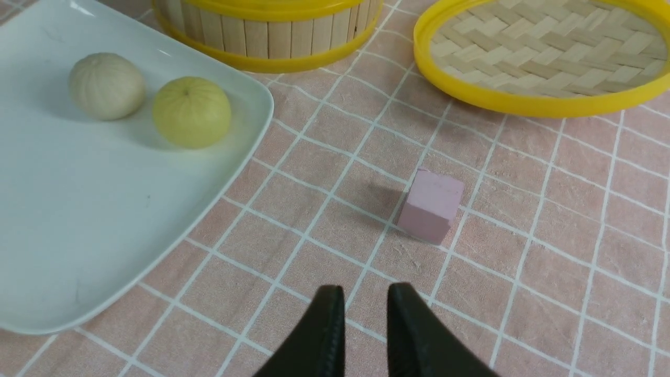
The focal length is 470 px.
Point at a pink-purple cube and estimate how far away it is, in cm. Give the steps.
Position in the image: (429, 211)
Endpoints: (419, 238), (442, 175)
Size in pixels = √((442 − 419)² + (238 − 175)²) = 67 px
Real size ≈ 4.9 cm
Depth = focal length × real size / size in pixels = 470 × 4.9 / 67 = 34.4 cm
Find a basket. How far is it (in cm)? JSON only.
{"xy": [270, 35], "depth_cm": 39.7}
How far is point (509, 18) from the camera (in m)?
0.46
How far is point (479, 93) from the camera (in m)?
0.38
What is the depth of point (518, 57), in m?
0.45
